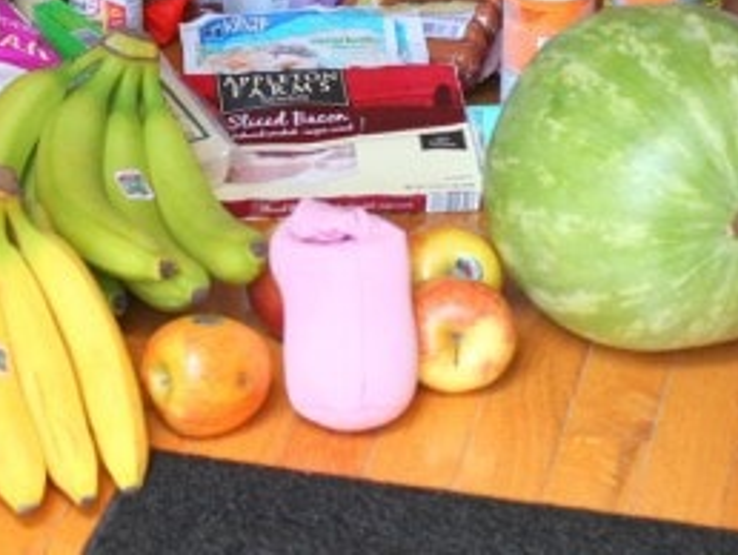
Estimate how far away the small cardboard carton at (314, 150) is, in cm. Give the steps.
Edges: (228, 158), (481, 150)
Physical span ≈ 23.3 cm
Apparent span = √((481 - 228)² + (158 - 150)²) = 253 px
Focal length ≈ 2790 px
Depth = focal length × physical span / apparent span = 2790 × 23.3 / 253 = 256.9 cm
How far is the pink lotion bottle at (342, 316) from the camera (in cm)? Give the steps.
Edges: (333, 204), (355, 433)
Physical span ≈ 17.9 cm
Apparent span = √((355 - 333)² + (433 - 204)²) = 230 px
Depth = focal length × physical span / apparent span = 2790 × 17.9 / 230 = 217.1 cm
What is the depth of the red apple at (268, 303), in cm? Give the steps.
Edges: (266, 267), (280, 340)
Physical span ≈ 6.1 cm
Apparent span = √((280 - 266)² + (340 - 267)²) = 74 px
Depth = focal length × physical span / apparent span = 2790 × 6.1 / 74 = 230.0 cm
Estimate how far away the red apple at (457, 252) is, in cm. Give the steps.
Edges: (411, 256), (501, 264)
Physical span ≈ 7.5 cm
Apparent span = √((501 - 411)² + (264 - 256)²) = 90 px
Depth = focal length × physical span / apparent span = 2790 × 7.5 / 90 = 232.5 cm
